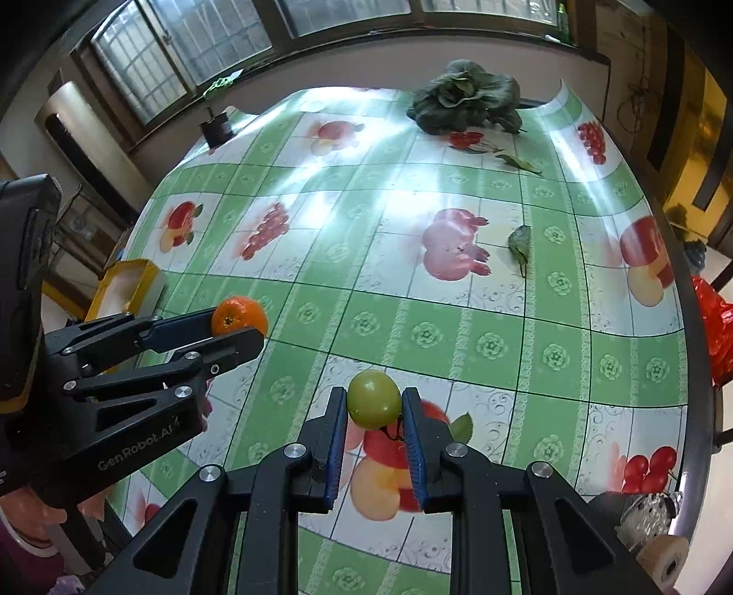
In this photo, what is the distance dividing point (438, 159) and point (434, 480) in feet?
1.144

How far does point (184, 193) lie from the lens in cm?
36.3

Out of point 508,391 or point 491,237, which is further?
point 491,237

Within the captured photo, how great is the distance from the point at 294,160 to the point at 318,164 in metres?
0.045

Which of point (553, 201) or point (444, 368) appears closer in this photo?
point (444, 368)

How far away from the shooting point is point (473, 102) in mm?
272

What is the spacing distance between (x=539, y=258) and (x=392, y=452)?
0.201 meters

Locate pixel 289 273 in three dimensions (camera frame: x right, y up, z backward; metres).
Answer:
(-0.077, 0.051, -0.267)

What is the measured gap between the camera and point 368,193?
29.6cm

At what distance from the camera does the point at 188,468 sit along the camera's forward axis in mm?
200

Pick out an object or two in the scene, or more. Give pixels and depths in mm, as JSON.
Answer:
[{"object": "small green fruit", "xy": [373, 397], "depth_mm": 110}, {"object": "tangerine", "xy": [239, 316], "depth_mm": 149}]

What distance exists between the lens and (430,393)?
189mm

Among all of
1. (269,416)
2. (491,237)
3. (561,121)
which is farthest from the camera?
(561,121)

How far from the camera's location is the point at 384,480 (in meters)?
0.170

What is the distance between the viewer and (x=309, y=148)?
364mm

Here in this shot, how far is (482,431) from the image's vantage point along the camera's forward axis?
0.168 metres

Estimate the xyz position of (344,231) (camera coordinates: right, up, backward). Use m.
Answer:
(-0.024, 0.095, -0.275)

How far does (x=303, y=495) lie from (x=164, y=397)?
60 mm
